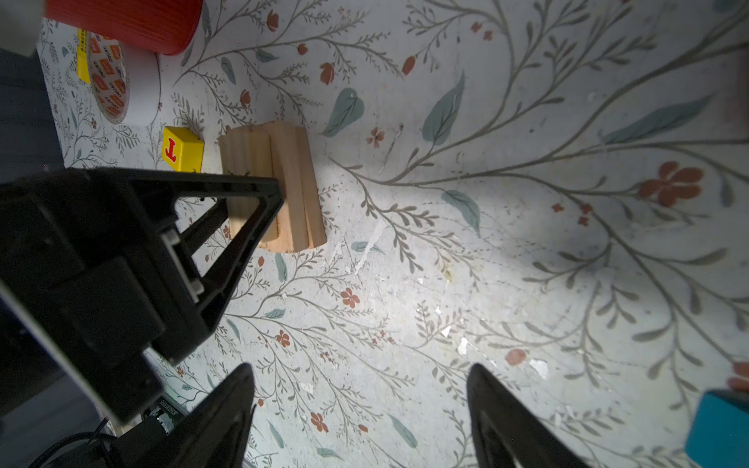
Q1. If someone viewed this photo upside down, would the yellow block @ column 82, row 70 look lower than the yellow cube @ column 180, row 148 to them?
A1. yes

Q2. Suppose a robot must pull the tape roll, not push it, so it ends up further off-centre in the image. Which side of the tape roll should the gripper hold, left or right?
A2. left

